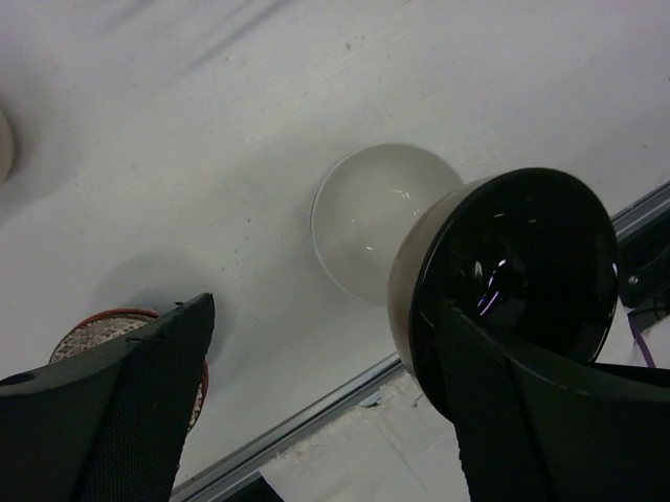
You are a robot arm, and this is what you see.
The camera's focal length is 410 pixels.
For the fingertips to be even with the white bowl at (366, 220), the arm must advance 19 cm.
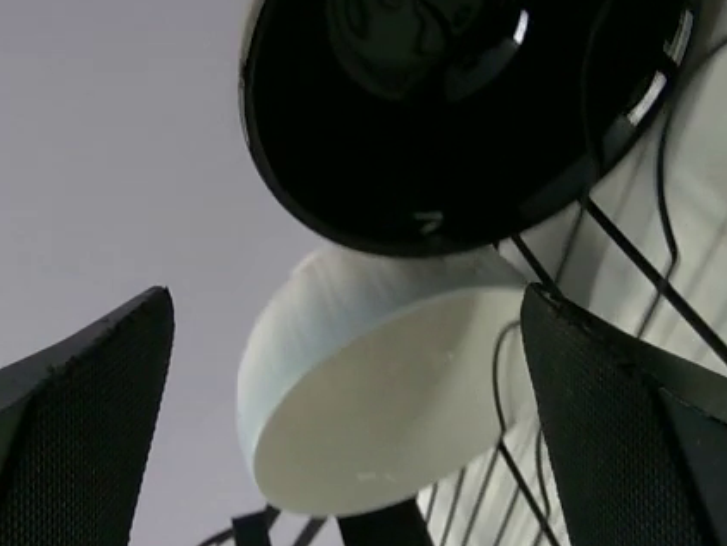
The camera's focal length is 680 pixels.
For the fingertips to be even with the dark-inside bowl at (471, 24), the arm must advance 9 cm.
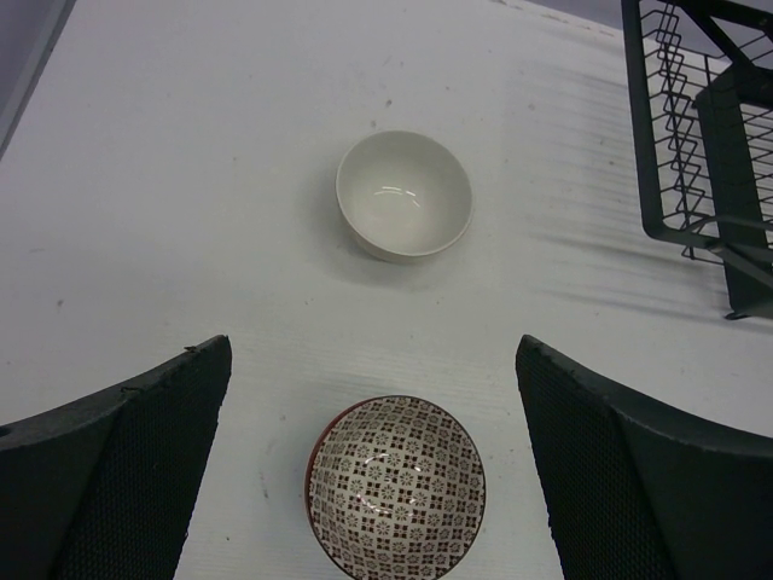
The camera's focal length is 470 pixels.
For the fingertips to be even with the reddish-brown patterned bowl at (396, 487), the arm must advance 4 cm.
